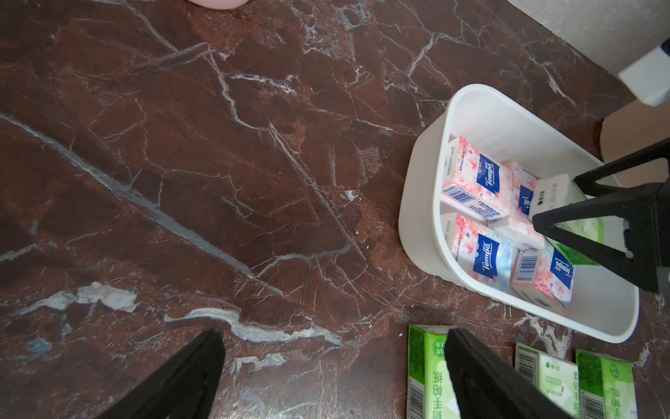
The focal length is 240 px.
For the white storage box seen at column 482, row 117 to come late in a sideways sweep across the picture, which side should the sweep start on, right or left?
[A] left
[B] right
A
In which direction, left or right, would the green packet seen at column 605, row 373 travel across the frame if it were taken away from the middle?
[A] right
[B] left
A
